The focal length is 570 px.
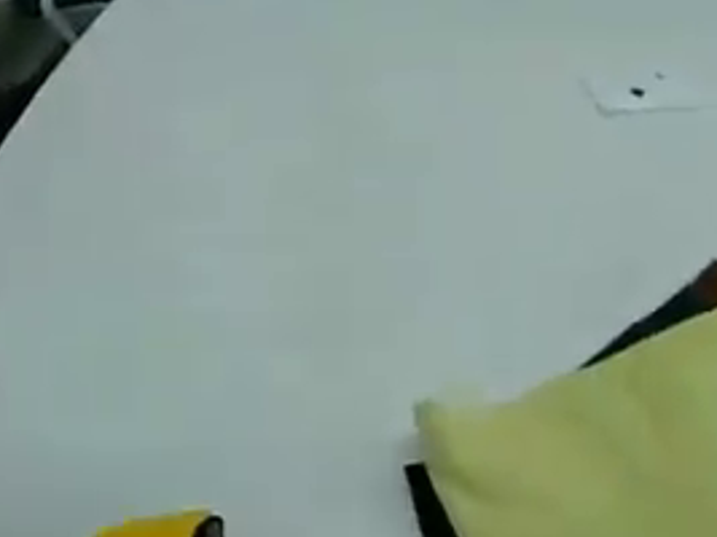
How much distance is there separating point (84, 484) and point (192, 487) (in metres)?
0.051

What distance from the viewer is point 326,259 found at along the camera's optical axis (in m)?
0.257

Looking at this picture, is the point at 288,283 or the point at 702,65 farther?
the point at 702,65

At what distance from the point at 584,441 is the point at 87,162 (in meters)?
0.344

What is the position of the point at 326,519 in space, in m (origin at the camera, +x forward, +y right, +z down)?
(0.176, -0.015, 0.081)

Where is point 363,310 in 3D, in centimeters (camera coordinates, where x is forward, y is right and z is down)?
(23.5, 0.2, 1.7)

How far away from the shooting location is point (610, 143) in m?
0.291

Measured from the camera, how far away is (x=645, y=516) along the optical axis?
0.492 feet

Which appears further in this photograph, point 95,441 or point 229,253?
point 229,253

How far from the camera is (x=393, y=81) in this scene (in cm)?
36.3

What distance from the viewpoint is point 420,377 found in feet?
0.682

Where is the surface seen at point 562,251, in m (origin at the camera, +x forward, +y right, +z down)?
(0.240, 0.090, -0.008)

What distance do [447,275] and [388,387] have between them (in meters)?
0.059

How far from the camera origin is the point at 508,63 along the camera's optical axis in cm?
36.7

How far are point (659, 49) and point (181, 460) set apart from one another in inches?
16.40

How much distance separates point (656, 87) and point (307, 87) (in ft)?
0.777

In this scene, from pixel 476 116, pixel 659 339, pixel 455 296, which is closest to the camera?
pixel 659 339

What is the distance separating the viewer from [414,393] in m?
0.204

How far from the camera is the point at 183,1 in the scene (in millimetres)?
561

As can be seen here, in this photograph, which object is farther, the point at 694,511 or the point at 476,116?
the point at 476,116

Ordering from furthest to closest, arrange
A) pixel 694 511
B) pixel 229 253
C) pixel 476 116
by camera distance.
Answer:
pixel 476 116 → pixel 229 253 → pixel 694 511

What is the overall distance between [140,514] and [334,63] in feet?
1.038

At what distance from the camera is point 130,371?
231 mm
